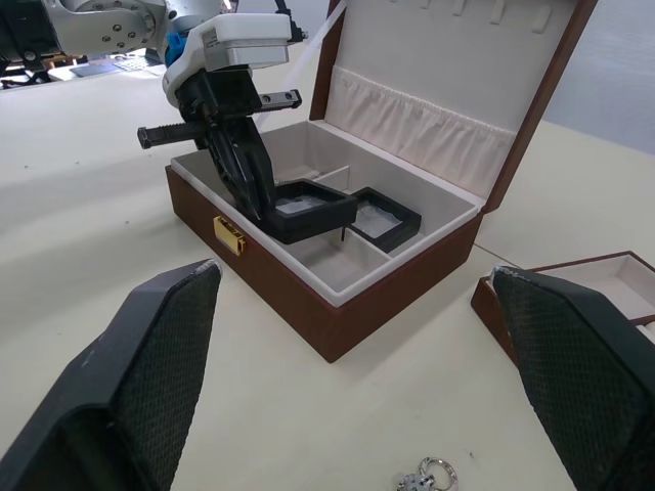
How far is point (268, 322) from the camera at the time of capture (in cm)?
29.0

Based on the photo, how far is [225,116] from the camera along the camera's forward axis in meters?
0.283

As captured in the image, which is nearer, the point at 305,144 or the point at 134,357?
the point at 134,357

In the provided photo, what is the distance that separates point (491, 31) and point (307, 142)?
0.689ft

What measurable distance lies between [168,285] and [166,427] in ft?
0.084

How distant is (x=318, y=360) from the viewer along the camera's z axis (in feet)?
0.879

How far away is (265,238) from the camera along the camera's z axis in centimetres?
27.3

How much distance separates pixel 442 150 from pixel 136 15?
27.4cm

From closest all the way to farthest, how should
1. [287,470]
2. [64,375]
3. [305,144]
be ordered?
[64,375] < [287,470] < [305,144]

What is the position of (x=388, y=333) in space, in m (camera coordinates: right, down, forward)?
(0.044, 0.066, 0.288)

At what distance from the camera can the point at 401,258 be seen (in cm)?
26.9

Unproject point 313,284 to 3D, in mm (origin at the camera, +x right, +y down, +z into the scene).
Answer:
(-8, 26, 246)

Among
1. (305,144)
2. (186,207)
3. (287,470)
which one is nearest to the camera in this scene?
(287,470)

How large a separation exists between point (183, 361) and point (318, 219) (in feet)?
0.720

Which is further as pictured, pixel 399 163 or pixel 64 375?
pixel 399 163

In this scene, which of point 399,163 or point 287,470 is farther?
point 399,163

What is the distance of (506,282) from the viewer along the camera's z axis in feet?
0.312

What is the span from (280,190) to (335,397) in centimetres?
16.4

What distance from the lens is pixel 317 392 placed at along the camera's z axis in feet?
0.817

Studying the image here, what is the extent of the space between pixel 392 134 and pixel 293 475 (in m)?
0.305

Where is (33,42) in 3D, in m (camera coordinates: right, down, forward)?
(-0.210, -0.143, 0.283)

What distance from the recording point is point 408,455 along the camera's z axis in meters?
0.221

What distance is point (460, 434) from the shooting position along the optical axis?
23.3 cm
